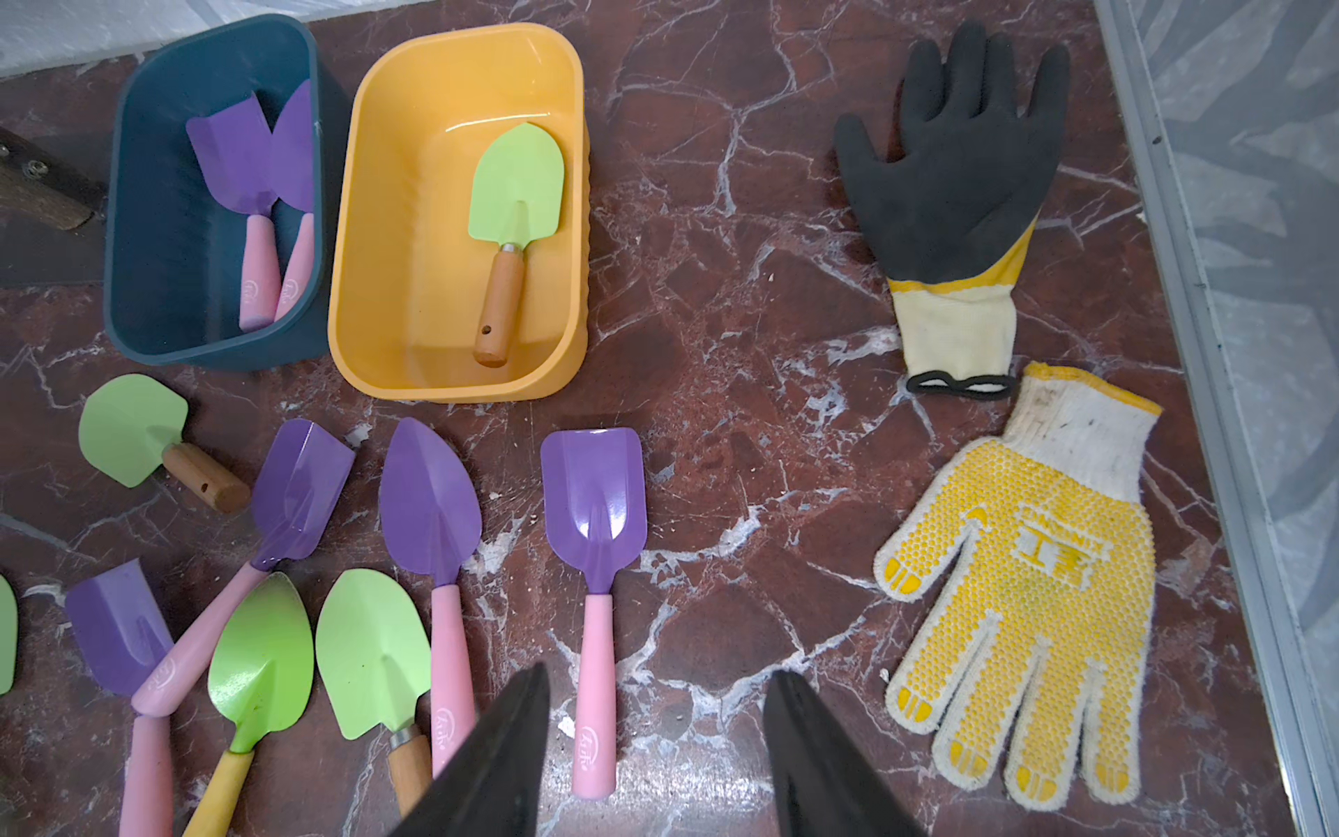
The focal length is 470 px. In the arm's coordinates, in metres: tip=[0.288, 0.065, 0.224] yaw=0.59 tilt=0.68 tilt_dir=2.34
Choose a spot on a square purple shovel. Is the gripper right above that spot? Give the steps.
Square purple shovel: at (594, 507)
Where the gripper would land: (702, 578)
Gap right in the image ≈ -0.072 m
Gap up in the image ≈ 0.042 m
Image right, in the arm's axes = (cos(yaw), sin(yaw)) = (cos(0.59), sin(0.59)) = (0.831, 0.556)
Image up, in the arm's axes = (-sin(yaw), cos(yaw)) = (-0.556, 0.831)
Move = gap right × image right + gap up × image up = -0.072 × (0.831, 0.556) + 0.042 × (-0.556, 0.831) = (-0.083, -0.005) m
Target = tip + move = (0.288, 0.065) + (-0.083, -0.005) = (0.205, 0.060) m
Length of the move = √((-0.083)² + (-0.005)²) = 0.083 m
Lined up (within 0.02 m)? 0.083 ≥ 0.02, so no
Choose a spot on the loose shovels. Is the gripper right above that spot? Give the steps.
Loose shovels: at (427, 507)
Where the gripper would land: (702, 578)
Gap right in the image ≈ -0.193 m
Gap up in the image ≈ 0.041 m
Image right, in the arm's axes = (cos(yaw), sin(yaw)) = (cos(0.59), sin(0.59)) = (0.831, 0.556)
Image up, in the arm's axes = (-sin(yaw), cos(yaw)) = (-0.556, 0.831)
Move = gap right × image right + gap up × image up = -0.193 × (0.831, 0.556) + 0.041 × (-0.556, 0.831) = (-0.183, -0.073) m
Target = tip + move = (0.288, 0.065) + (-0.183, -0.073) = (0.105, -0.008) m
Length of the move = √((-0.183)² + (-0.073)²) = 0.197 m
Lined up (within 0.02 m)? 0.197 ≥ 0.02, so no
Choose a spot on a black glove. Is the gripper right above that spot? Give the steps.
Black glove: at (950, 158)
Where the gripper would land: (702, 578)
Gap right in the image ≈ 0.163 m
Gap up in the image ≈ 0.251 m
Image right, in the arm's axes = (cos(yaw), sin(yaw)) = (cos(0.59), sin(0.59)) = (0.831, 0.556)
Image up, in the arm's axes = (-sin(yaw), cos(yaw)) = (-0.556, 0.831)
Move = gap right × image right + gap up × image up = 0.163 × (0.831, 0.556) + 0.251 × (-0.556, 0.831) = (-0.004, 0.299) m
Target = tip + move = (0.288, 0.065) + (-0.004, 0.299) = (0.284, 0.364) m
Length of the move = √((-0.004)² + 0.299²) = 0.299 m
Lined up (within 0.02 m)? 0.299 ≥ 0.02, so no
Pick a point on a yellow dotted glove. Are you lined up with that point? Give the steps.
Yellow dotted glove: at (1030, 601)
Where the gripper would land: (702, 578)
Gap right in the image ≈ 0.192 m
Gap up in the image ≈ -0.007 m
Image right, in the arm's axes = (cos(yaw), sin(yaw)) = (cos(0.59), sin(0.59)) = (0.831, 0.556)
Image up, in the arm's axes = (-sin(yaw), cos(yaw)) = (-0.556, 0.831)
Move = gap right × image right + gap up × image up = 0.192 × (0.831, 0.556) + (-0.007) × (-0.556, 0.831) = (0.163, 0.101) m
Target = tip + move = (0.288, 0.065) + (0.163, 0.101) = (0.451, 0.166) m
Length of the move = √(0.163² + 0.101²) = 0.192 m
Lined up (within 0.02 m)? 0.192 ≥ 0.02, so no
